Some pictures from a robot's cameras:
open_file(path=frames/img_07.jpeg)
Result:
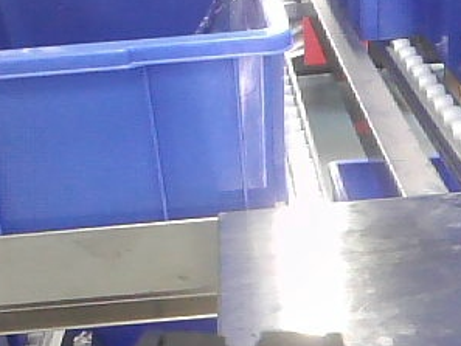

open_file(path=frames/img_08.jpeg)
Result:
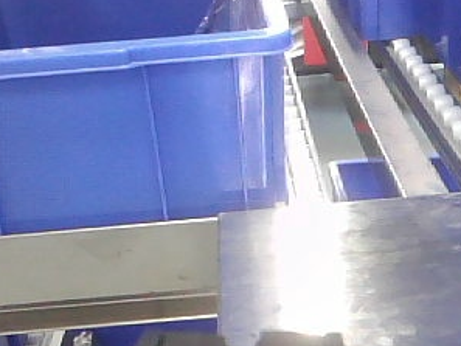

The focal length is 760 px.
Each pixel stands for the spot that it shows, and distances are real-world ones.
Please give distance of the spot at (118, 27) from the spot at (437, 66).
16 in

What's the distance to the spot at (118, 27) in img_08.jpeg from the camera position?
Estimated at 38 in.

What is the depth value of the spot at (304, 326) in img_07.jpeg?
About 17 in.

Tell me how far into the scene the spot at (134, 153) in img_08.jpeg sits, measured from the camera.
The depth is 23 in.

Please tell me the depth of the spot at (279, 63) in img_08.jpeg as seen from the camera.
Around 22 in.

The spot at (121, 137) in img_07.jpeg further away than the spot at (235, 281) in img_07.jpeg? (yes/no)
Yes.

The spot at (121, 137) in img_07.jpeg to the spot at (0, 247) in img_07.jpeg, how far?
Estimated: 6 in.

